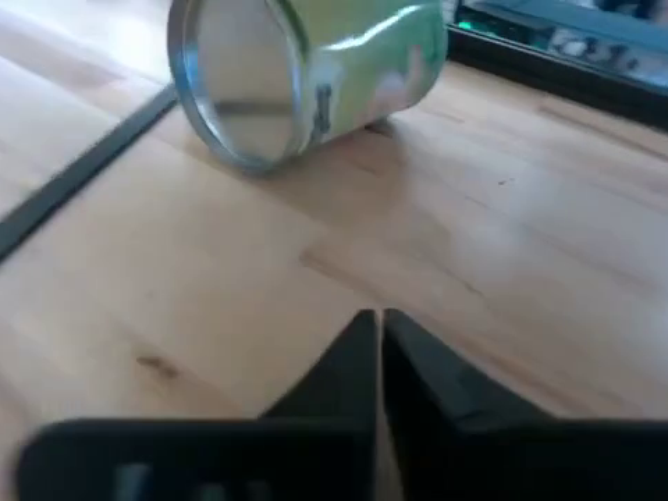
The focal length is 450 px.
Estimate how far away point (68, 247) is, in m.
0.14
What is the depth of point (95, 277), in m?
0.13
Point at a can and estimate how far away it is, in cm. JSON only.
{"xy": [295, 70], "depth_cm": 13.8}
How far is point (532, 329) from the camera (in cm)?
13.3
